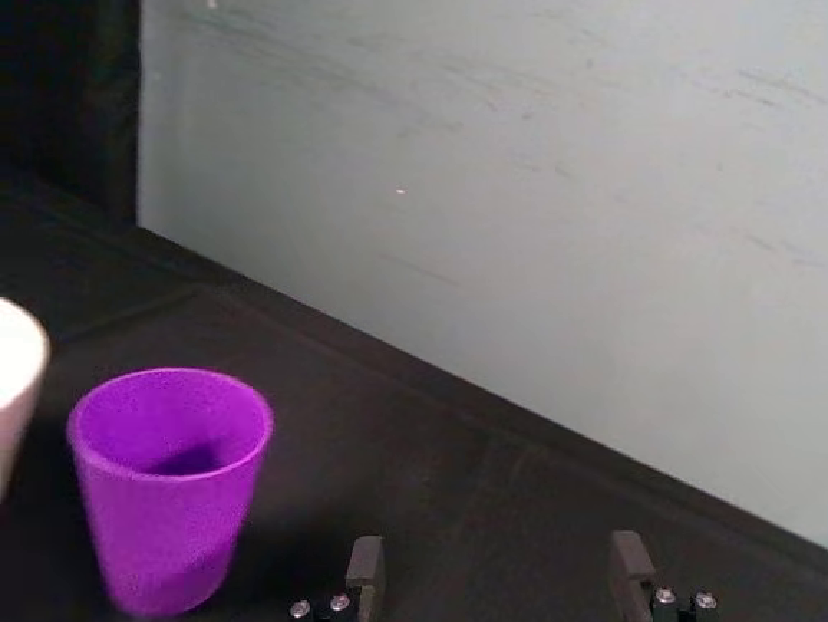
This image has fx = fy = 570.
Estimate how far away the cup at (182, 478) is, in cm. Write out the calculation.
Physical span: about 9.3 cm
Edges: (157, 370), (209, 595)
Span in the image = sqrt((209 - 157)^2 + (595 - 370)^2) = 231 px
Depth = focal length * physical span / span in the image = 570 * 9.3 / 231 = 22.9 cm
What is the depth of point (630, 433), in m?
0.741
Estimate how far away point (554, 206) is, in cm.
67.0
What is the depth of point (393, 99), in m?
0.692
